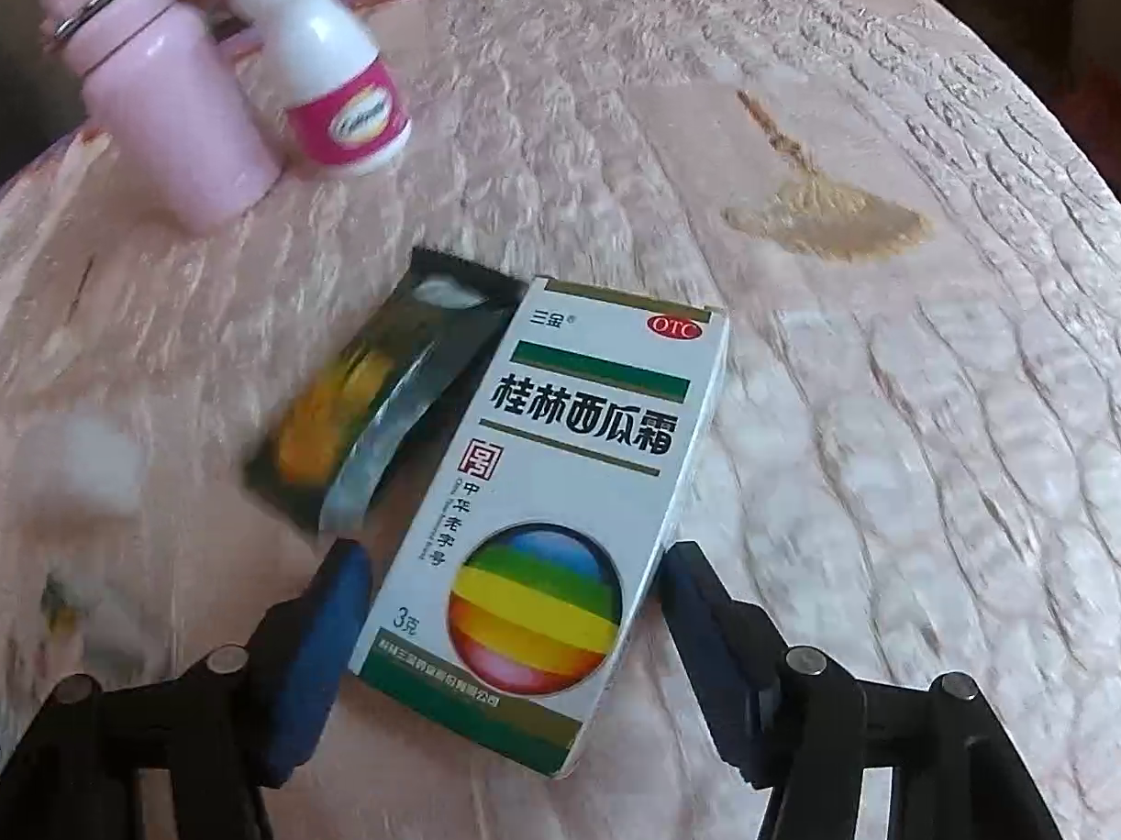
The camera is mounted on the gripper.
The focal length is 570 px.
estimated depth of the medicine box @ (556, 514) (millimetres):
109
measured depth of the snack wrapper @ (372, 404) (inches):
5.5
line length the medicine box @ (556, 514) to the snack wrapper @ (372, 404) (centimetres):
5.7
